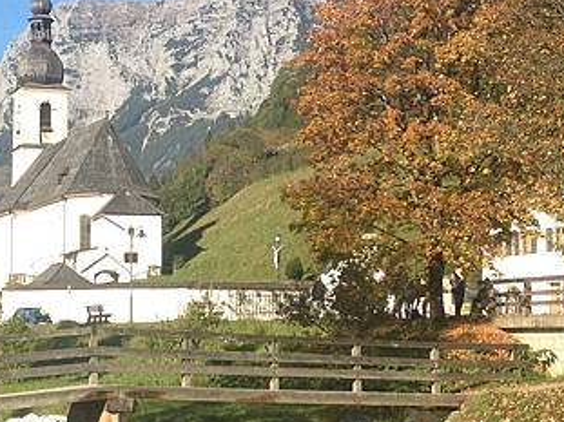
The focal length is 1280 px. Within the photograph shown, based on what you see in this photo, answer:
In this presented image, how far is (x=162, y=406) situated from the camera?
45.1 metres

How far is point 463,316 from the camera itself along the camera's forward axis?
37777 mm

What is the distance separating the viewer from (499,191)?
33.8 m

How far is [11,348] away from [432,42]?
3569 centimetres

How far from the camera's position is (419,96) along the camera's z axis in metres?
36.0

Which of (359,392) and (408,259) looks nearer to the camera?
(359,392)

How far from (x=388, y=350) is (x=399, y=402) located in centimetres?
664

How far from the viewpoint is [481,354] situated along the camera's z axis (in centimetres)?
3342

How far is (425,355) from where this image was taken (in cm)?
3506

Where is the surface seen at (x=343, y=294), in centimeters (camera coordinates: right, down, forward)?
(177, 240, 3679)

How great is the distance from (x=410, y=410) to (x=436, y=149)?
6.92m

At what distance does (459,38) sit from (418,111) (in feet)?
8.31

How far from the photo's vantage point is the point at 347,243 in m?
34.7

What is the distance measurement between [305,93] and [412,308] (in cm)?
776

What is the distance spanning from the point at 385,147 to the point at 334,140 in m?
1.86

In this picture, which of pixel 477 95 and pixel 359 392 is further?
pixel 477 95

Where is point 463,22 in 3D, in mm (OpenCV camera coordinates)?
(5069, -5278, 36013)

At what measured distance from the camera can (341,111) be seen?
3586 cm

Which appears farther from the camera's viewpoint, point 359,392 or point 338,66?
point 338,66

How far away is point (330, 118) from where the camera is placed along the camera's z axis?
3582 centimetres

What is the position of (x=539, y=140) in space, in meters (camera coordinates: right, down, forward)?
(4.58, -1.26, 22.98)
